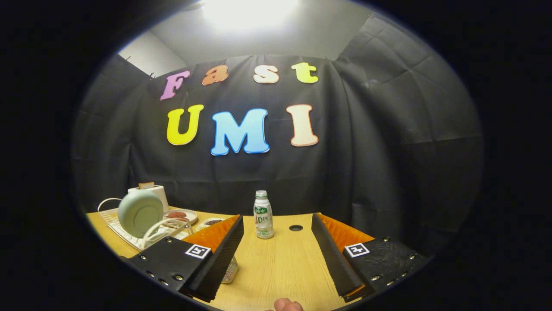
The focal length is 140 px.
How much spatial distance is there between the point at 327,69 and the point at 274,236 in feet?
4.194

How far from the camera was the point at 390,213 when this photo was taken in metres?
0.501

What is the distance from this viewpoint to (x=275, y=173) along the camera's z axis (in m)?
0.782

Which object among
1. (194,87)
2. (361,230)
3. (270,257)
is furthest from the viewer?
(194,87)

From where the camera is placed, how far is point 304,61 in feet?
2.814

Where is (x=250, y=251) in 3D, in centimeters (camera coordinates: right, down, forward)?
(-9.1, 31.6, 34.2)

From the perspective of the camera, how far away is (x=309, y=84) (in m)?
0.843

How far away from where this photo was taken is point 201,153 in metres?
0.754

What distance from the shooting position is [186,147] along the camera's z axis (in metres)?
0.744

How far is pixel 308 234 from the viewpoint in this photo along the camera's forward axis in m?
0.447

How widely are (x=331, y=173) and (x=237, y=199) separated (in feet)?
1.894

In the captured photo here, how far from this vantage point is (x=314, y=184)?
2.571 feet

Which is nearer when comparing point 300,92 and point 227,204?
point 227,204

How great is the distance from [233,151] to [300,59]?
38.99 inches

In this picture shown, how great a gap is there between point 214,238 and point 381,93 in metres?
0.897

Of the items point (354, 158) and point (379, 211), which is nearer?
point (379, 211)

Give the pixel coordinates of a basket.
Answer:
(230,270)

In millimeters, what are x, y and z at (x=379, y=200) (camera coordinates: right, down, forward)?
(516, 233, 576)
